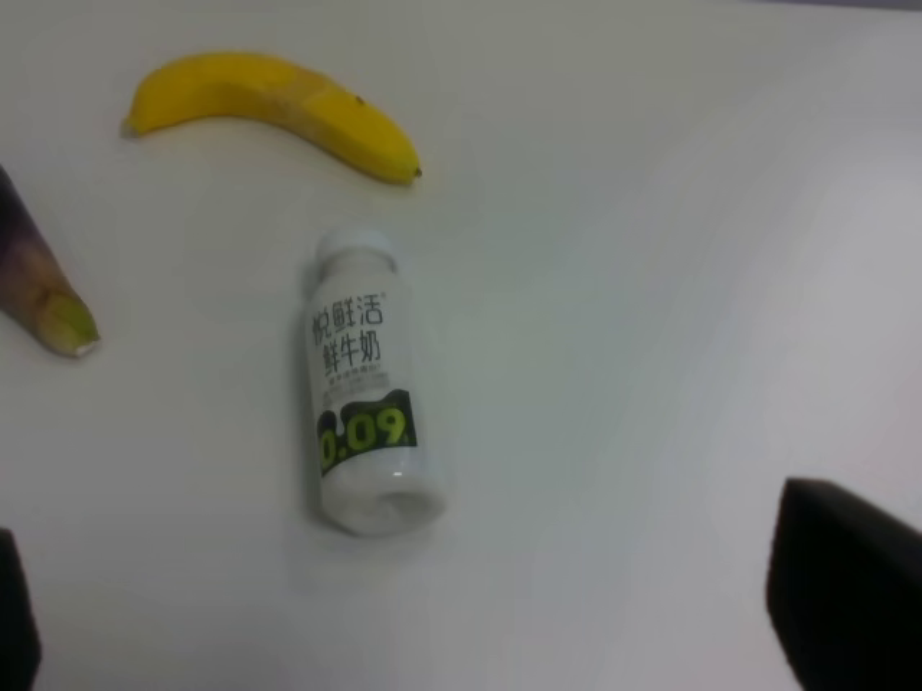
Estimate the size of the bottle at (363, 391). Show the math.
True span ≈ 15.1 cm
Opposite edges: (337, 229), (387, 533)
Span in pixels = √((387 - 337)² + (533 - 229)²) = 308 px
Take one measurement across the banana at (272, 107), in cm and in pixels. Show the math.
True span ≈ 15.0 cm
Opposite edges: (142, 83), (402, 132)
Span in pixels = √((402 - 142)² + (132 - 83)²) = 265 px
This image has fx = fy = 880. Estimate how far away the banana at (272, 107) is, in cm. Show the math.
Distance = focal length · true span / span in pixels = 880 · 15.0 / 265 = 49.8 cm
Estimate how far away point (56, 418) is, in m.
0.42
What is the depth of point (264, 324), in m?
0.45
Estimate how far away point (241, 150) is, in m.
0.52
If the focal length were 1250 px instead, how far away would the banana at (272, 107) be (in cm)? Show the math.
Distance = focal length · true span / span in pixels = 1250 · 15.0 / 265 = 70.8 cm
